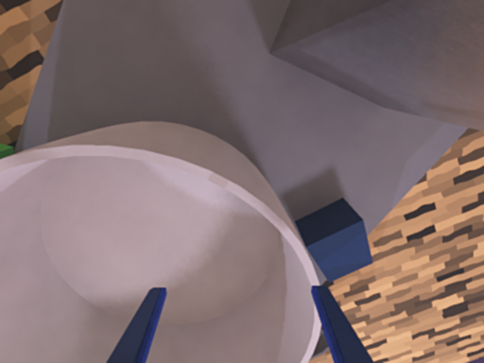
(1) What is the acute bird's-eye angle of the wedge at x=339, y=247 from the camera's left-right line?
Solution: 61 deg.
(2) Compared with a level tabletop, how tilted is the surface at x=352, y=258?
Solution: 24 deg.
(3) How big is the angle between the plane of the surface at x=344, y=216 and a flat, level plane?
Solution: 90 deg.
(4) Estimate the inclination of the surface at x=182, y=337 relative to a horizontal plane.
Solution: 84 deg.
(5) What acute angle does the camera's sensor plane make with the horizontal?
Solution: 23 deg.
